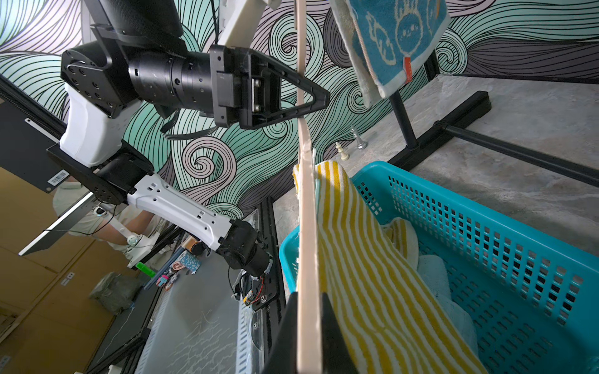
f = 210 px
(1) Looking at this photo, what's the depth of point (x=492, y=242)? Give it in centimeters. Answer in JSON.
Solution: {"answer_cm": 25.0}
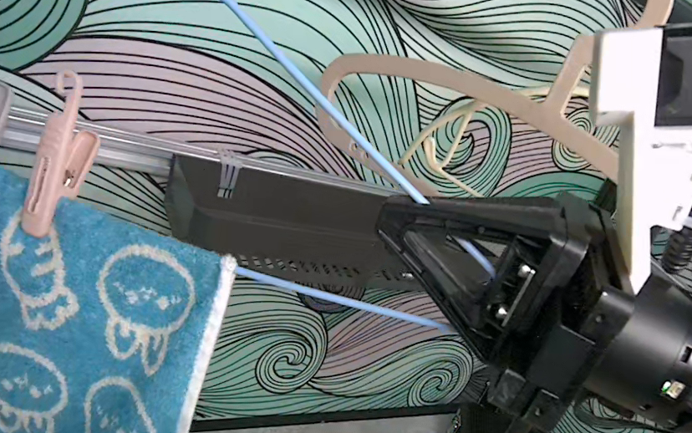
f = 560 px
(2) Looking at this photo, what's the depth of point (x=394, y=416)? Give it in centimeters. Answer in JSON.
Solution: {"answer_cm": 99.9}
